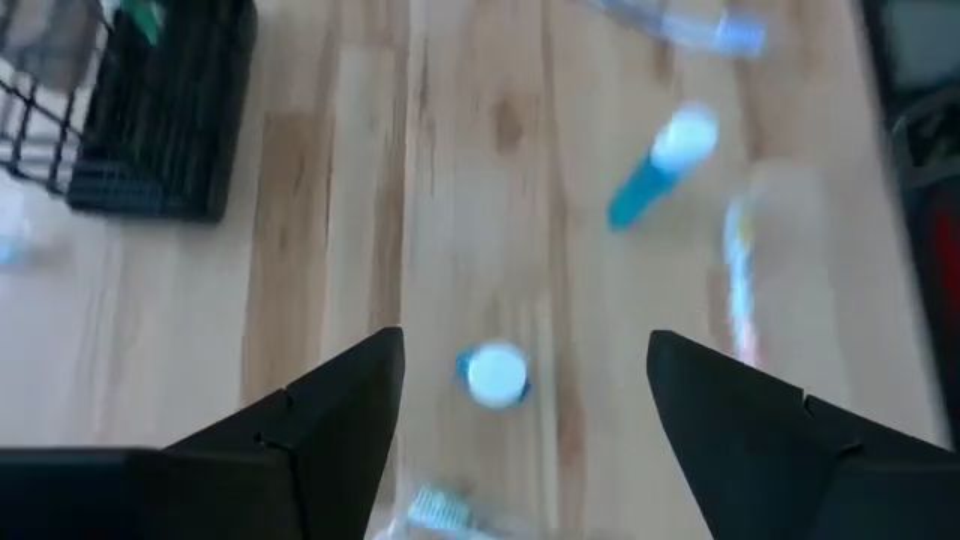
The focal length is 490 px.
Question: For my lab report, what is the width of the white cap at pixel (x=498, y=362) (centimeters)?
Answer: 2.3 cm

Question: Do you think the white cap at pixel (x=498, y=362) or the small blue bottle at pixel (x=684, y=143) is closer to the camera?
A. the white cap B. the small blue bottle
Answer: A. the white cap

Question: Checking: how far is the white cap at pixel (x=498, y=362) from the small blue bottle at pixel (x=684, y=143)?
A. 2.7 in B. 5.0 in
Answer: B. 5.0 in

